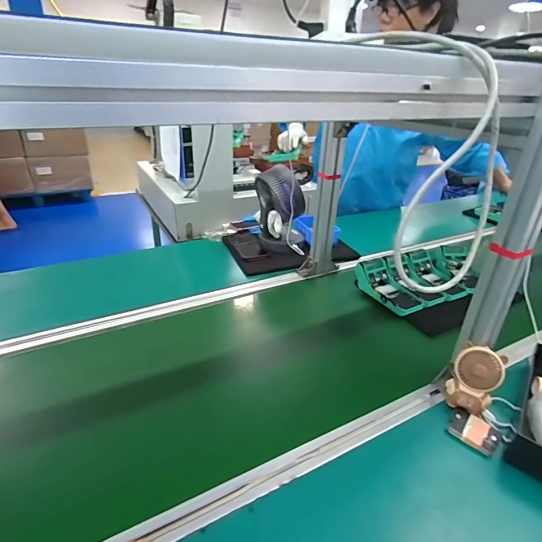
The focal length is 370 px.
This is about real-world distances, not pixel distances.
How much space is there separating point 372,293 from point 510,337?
0.934 ft

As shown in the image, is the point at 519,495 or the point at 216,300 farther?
the point at 216,300

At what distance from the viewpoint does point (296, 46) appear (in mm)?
293

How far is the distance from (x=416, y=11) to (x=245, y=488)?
1.297 metres

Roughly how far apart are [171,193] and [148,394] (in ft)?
2.289

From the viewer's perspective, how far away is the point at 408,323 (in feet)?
2.631

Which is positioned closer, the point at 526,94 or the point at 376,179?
the point at 526,94

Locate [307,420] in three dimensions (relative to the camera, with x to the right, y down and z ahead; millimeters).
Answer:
(72, 295, 735)

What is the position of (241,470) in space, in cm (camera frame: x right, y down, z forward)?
(-5.3, 35.9, 67.1)

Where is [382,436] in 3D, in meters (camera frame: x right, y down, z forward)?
(0.168, 0.248, 0.557)

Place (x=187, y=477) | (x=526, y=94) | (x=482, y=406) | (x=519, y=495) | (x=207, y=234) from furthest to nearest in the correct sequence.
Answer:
(x=207, y=234) > (x=187, y=477) > (x=482, y=406) > (x=519, y=495) > (x=526, y=94)

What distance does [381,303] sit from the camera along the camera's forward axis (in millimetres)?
847

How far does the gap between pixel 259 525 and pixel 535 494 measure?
37.8 cm

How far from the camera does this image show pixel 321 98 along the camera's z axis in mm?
326

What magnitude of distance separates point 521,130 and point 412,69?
0.223 m

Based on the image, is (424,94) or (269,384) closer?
(424,94)

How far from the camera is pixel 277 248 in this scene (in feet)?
3.437

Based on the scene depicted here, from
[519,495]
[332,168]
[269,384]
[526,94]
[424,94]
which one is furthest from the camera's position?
[332,168]

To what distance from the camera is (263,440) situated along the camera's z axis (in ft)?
2.317

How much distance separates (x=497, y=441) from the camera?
54.4 cm

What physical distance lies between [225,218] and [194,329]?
0.450 metres

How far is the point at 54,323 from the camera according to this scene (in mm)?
1123

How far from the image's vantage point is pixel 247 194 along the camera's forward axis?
1.200m
